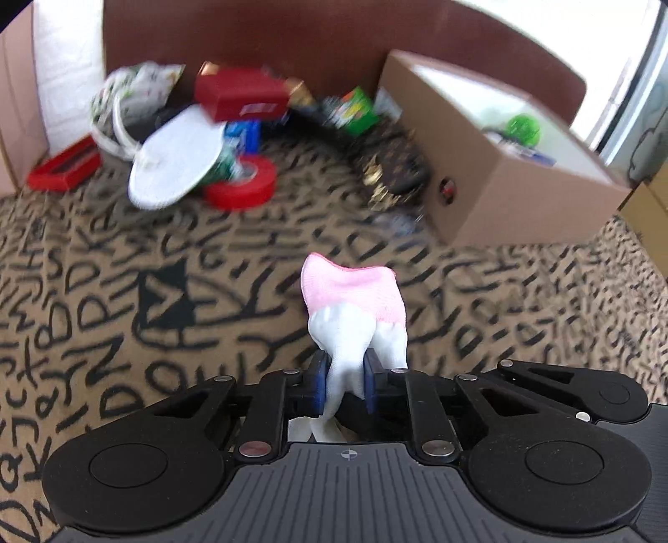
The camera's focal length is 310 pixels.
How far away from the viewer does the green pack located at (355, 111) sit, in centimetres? 32.2 cm
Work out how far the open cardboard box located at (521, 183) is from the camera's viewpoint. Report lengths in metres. 0.230 m
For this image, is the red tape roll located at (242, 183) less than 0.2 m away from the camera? Nope
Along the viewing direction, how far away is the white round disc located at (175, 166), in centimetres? 20.5 cm
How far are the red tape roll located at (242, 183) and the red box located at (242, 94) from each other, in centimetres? 8.8 cm
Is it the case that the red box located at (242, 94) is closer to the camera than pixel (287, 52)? Yep
